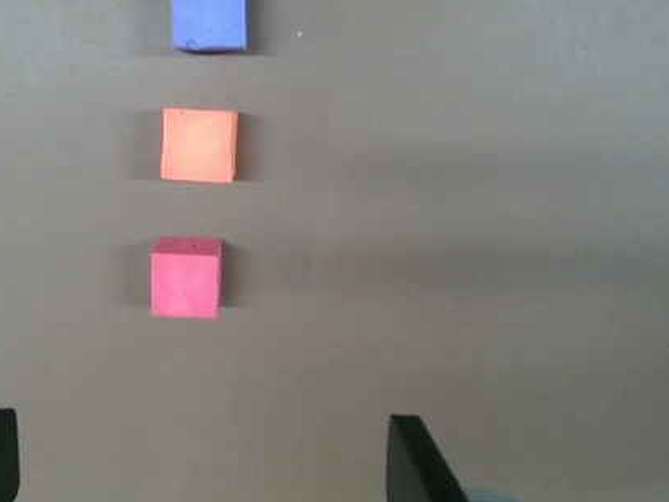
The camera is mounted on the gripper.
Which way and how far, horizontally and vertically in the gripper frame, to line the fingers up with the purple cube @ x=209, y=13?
1.8 centimetres left, 19.5 centimetres up
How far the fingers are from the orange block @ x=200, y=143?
40.1 centimetres
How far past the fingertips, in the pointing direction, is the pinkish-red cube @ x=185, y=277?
40.1 centimetres
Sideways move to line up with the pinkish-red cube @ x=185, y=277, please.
4.2 centimetres left
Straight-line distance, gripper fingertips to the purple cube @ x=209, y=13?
42.0 centimetres
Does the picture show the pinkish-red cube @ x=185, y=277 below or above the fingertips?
above
